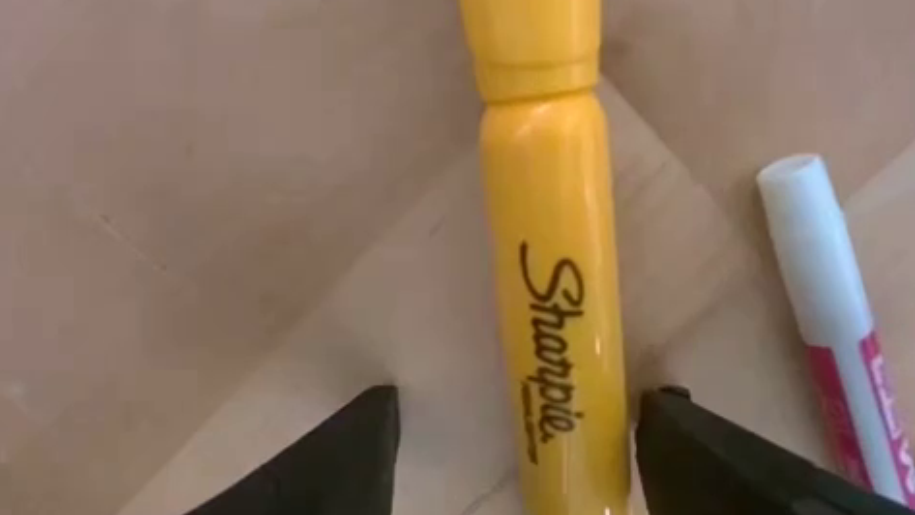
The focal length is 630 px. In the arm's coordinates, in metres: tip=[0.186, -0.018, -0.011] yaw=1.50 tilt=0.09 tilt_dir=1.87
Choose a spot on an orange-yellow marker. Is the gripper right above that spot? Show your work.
Orange-yellow marker: at (561, 335)
Spot straight below the gripper: (503, 419)
Gap right in the image ≈ 0.004 m
Gap up in the image ≈ 0.022 m
Image right, in the arm's axes = (cos(yaw), sin(yaw)) = (cos(1.50), sin(1.50)) = (0.071, 0.997)
Image up, in the arm's axes = (-sin(yaw), cos(yaw)) = (-0.997, 0.071)
Move = gap right * image right + gap up * image up = 0.004 * (0.071, 0.997) + 0.022 * (-0.997, 0.071) = (-0.022, 0.006) m
Target = tip + move = (0.186, -0.018) + (-0.022, 0.006) = (0.164, -0.012) m
Length of the move = sqrt((-0.022)^2 + 0.006^2) = 0.023 m
Lined up (within 0.02 m)? 0.023 >= 0.02, so no
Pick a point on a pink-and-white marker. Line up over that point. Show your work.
Pink-and-white marker: at (842, 335)
Spot straight below the gripper: (503, 419)
Gap right in the image ≈ 0.049 m
Gap up in the image ≈ 0.019 m
Image right, in the arm's axes = (cos(yaw), sin(yaw)) = (cos(1.50), sin(1.50)) = (0.071, 0.997)
Image up, in the arm's axes = (-sin(yaw), cos(yaw)) = (-0.997, 0.071)
Move = gap right * image right + gap up * image up = 0.049 * (0.071, 0.997) + 0.019 * (-0.997, 0.071) = (-0.015, 0.050) m
Target = tip + move = (0.186, -0.018) + (-0.015, 0.050) = (0.171, 0.032) m
Length of the move = sqrt((-0.015)^2 + 0.050^2) = 0.052 m
Lined up to begin with (within 0.02 m)? 0.052 >= 0.02, so no
